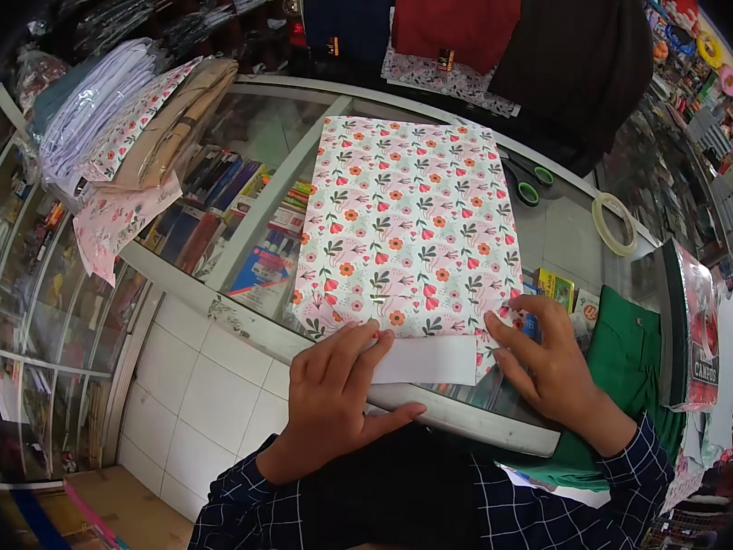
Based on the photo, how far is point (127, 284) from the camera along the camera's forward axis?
44.81 inches

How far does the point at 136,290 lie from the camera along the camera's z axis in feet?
3.803

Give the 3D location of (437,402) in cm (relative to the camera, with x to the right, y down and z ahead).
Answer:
(6.2, 10.9, 22.0)

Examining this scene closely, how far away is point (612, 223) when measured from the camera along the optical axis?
311 millimetres

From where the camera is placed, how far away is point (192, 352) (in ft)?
4.216

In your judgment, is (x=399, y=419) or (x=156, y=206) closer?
(x=399, y=419)

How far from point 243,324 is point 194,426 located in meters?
1.450

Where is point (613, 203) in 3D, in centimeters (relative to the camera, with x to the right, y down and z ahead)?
(38.2, -11.5, 29.9)

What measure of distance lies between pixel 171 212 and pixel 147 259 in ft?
1.114

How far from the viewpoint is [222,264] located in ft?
0.881

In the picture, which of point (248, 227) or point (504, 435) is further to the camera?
point (248, 227)

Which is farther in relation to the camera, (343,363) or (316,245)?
(316,245)

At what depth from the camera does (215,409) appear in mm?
1228

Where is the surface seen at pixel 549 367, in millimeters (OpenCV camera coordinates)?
(150, 74, 186)

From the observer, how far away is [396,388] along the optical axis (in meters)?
0.223

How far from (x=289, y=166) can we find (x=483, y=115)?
1.674 m

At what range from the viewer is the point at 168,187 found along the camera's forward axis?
0.296 meters

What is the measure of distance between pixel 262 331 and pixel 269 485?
0.605 ft

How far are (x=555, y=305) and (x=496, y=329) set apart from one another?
60 millimetres

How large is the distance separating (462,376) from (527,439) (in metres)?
0.099

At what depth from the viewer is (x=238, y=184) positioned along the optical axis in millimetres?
543
